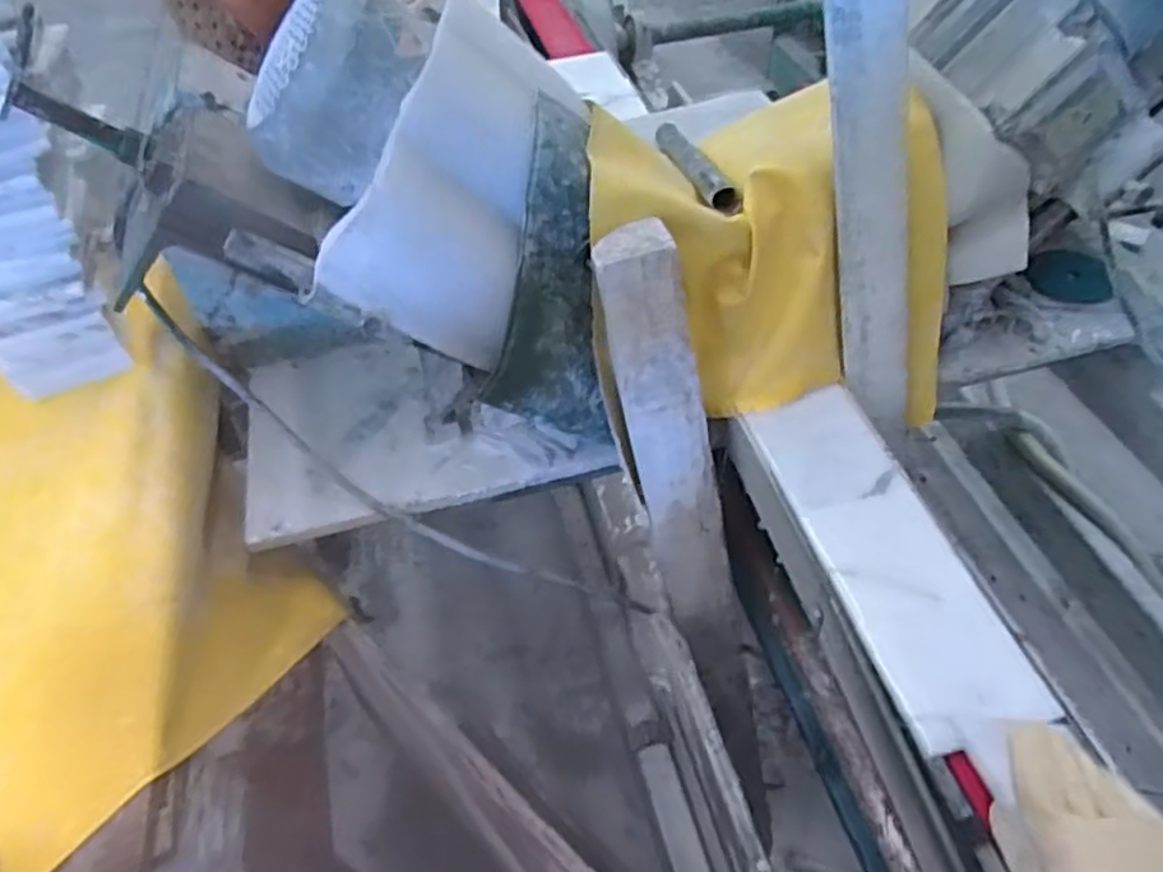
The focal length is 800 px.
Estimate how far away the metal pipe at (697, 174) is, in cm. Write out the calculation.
Edge pixels: (659, 126), (735, 213)
Physical span ≈ 11.3 cm
Span in pixels = √((735 - 659)² + (213 - 126)²) = 116 px
Depth = focal length × physical span / span in pixels = 800 × 11.3 / 116 = 77.9 cm
